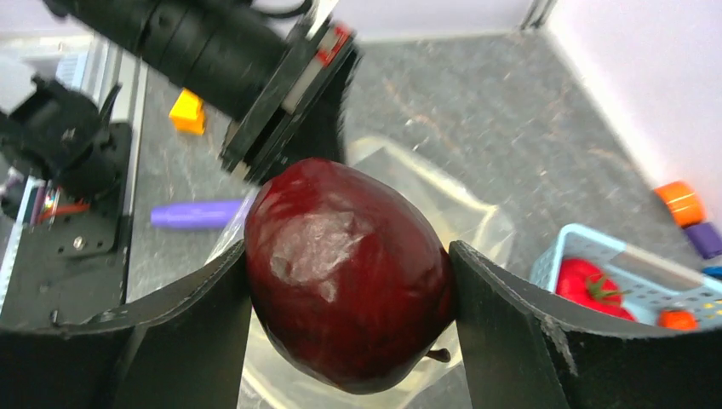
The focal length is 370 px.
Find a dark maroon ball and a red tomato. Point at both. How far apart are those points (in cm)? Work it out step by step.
Dark maroon ball: pixel (349, 273), depth ≈ 10.7 cm
Red tomato: pixel (592, 285), depth ≈ 37.3 cm
Offset across the image ≈ 24.9 cm
Depth offset = 37.3 - 10.7 = 26.6 cm
Distance = sqrt(offset across the image^2 + depth offset^2) = sqrt(24.9^2 + 26.6^2) = 36.4 cm
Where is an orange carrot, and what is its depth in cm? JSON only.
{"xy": [677, 319], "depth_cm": 39.3}
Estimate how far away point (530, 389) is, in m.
0.076
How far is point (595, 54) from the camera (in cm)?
62.5
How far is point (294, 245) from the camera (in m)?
0.113
